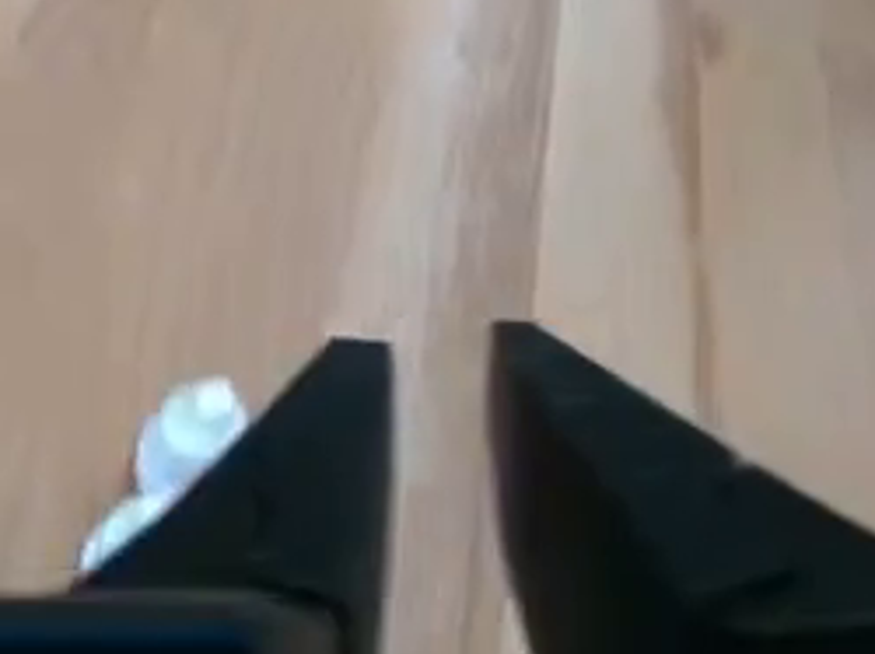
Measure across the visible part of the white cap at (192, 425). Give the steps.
Real size ≈ 2.1 cm
Edges: (137, 481), (233, 385)
Size in pixels = √((233 - 137)² + (481 - 385)²) = 136 px
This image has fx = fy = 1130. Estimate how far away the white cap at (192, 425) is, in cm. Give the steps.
Distance from the camera = focal length × real size / size in pixels = 1130 × 2.1 / 136 = 17.4 cm
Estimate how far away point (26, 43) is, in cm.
28.1
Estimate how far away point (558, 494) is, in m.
0.083
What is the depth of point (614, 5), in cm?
36.5
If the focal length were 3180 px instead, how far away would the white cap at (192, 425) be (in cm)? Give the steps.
Distance from the camera = focal length × real size / size in pixels = 3180 × 2.1 / 136 = 49.1 cm
